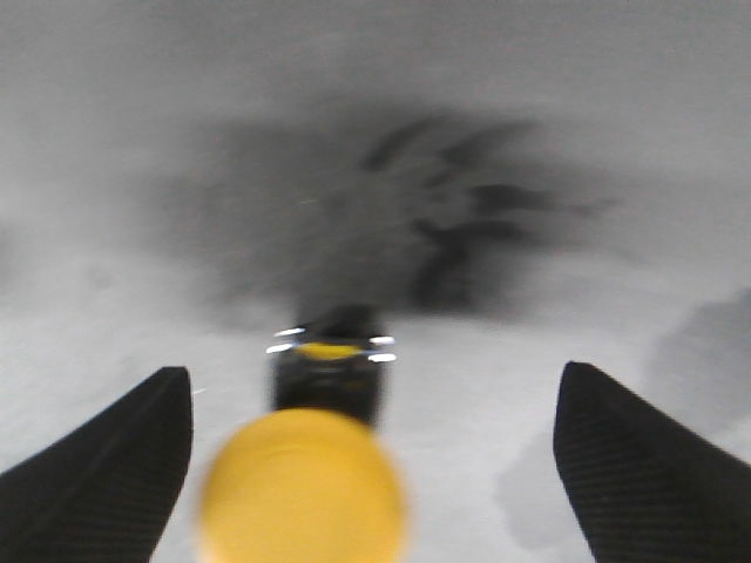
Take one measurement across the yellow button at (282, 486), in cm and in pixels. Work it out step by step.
Actual size ≈ 3.3 cm
Edges: (205, 486), (399, 486)
Size in the image = 399 - 205 = 194 px
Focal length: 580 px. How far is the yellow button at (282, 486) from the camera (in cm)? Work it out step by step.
Distance from the camera = focal length · actual size / size in the image = 580 · 3.3 / 194 = 9.9 cm
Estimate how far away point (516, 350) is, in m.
0.170
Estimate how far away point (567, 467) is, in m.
0.115
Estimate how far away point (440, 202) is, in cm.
16.6
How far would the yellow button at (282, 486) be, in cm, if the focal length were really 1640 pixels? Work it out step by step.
Distance from the camera = focal length · actual size / size in the image = 1640 · 3.3 / 194 = 27.9 cm
